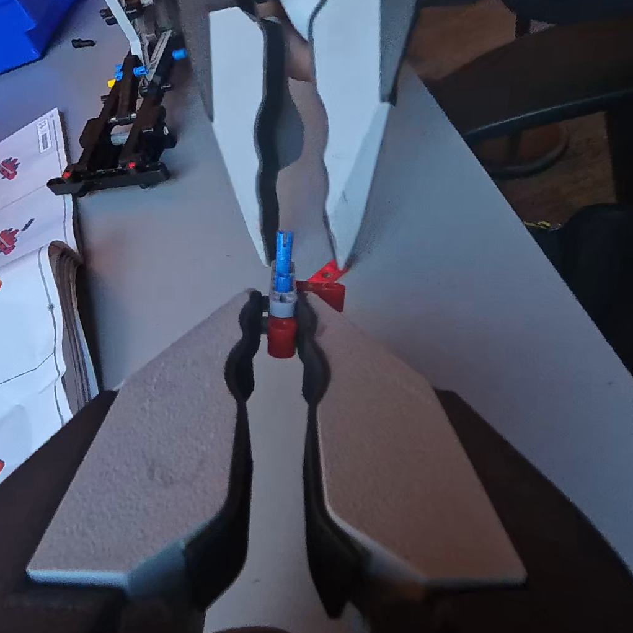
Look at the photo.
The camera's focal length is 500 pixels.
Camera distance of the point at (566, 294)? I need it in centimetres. 19.2
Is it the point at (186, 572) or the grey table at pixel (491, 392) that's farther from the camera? grey table at pixel (491, 392)
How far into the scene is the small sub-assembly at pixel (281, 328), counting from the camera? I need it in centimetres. 13.4
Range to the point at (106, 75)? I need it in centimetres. 41.6
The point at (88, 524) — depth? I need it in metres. 0.067
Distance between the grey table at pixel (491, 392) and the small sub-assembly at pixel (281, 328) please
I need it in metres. 0.085
